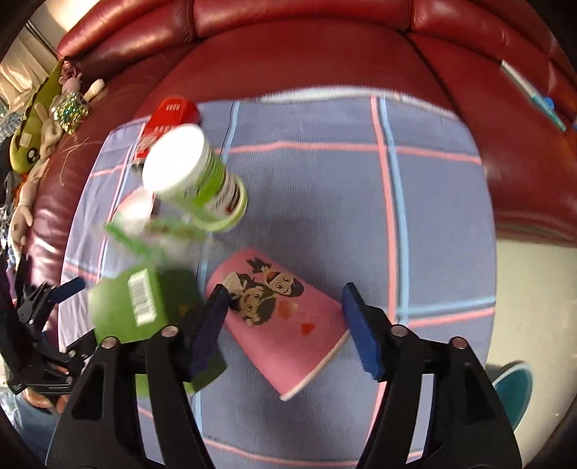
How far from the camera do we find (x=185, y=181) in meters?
0.115

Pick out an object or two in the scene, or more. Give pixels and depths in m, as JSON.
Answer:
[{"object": "red leather sofa", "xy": [307, 47], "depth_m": 0.355}, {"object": "red can", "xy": [170, 115], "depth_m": 0.187}, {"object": "pink cartoon paper cup", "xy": [281, 325], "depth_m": 0.107}, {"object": "white-lidded green tub", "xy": [195, 180], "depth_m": 0.120}, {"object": "cloth", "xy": [325, 180], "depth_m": 0.190}, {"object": "green carton", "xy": [144, 307], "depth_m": 0.117}]

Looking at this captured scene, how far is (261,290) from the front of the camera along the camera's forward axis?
0.120 metres

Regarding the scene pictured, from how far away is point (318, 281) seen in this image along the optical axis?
0.167 meters

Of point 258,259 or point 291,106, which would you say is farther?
point 291,106

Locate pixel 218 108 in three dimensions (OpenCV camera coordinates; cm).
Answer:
(-8.3, -15.7, 23.8)

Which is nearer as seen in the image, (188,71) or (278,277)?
(278,277)

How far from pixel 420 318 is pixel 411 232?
72mm

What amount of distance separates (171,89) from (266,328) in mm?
514

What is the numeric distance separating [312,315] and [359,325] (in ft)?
0.091

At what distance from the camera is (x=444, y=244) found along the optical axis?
0.512 feet

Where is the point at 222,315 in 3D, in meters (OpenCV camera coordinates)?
(-0.032, 0.042, 0.103)

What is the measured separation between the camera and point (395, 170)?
7.18 inches

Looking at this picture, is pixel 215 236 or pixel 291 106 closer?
pixel 215 236

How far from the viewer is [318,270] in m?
0.170

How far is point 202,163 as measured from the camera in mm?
118

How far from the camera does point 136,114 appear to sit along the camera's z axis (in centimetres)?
36.8

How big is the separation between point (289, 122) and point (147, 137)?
0.151 metres
